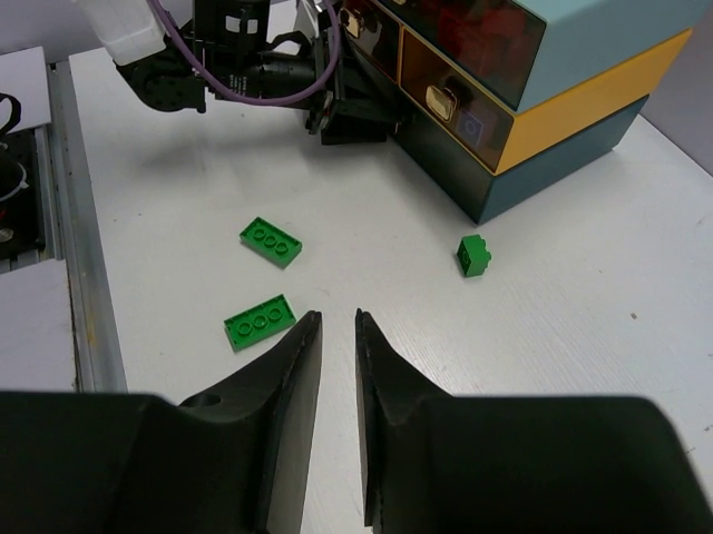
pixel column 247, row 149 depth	22.1 inches.
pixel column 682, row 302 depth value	17.5 inches.
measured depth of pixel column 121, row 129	23.0 inches.
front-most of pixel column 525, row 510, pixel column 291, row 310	Pixel column 525, row 510.
